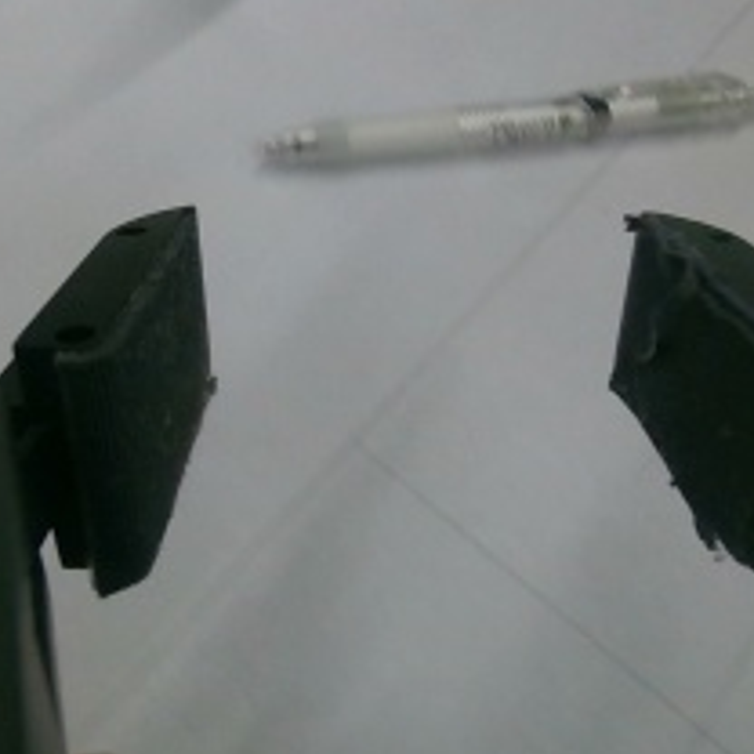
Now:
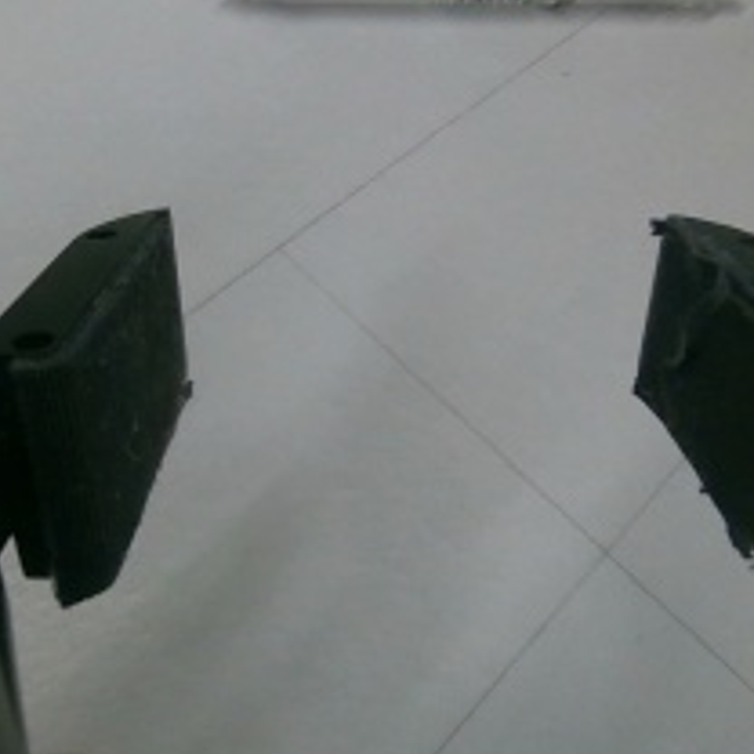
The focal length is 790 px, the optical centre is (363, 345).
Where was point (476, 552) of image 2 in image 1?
[582, 743]
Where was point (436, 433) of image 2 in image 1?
[530, 621]
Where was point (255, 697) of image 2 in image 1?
out of view
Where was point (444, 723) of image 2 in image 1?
out of view
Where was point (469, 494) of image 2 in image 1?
[568, 683]
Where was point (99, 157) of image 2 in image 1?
hidden
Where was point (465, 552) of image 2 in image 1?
[572, 744]
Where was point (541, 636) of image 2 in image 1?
out of view
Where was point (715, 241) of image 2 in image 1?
on the gripper
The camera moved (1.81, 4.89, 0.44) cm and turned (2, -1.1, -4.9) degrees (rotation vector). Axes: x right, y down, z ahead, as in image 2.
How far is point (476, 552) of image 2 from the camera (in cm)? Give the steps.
Match in image 1: (582, 743)
Lens distortion: small
Without the rotation = (582, 743) rotated by (-2, 1.1, 4.9) degrees = (566, 799)
Parallax in y = 799 − 552 = 247 px
Pixels from centre = 799 − 345 = 454 px
Depth = (focal length × move down − pixels from centre × move ahead) ÷ parallax = (790 × 4.89 − 454 × 0.44) ÷ 247 = (3863.1 − 199.76) ÷ 247 = 3663.34 ÷ 247 = 14.8 cm
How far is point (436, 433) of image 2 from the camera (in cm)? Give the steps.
Match in image 1: (530, 621)
Lens distortion: small
Without the rotation = (530, 621) rotated by (-2, 1.1, 4.9) degrees = (522, 668)
Parallax in y = 668 − 433 = 235 px
Pixels from centre = 668 − 345 = 323 px
Depth = (focal length × move down − pixels from centre × move ahead) ÷ parallax = (790 × 4.89 − 323 × 0.44) ÷ 235 = (3863.1 − 142.12) ÷ 235 = 3720.98 ÷ 235 = 15.8 cm
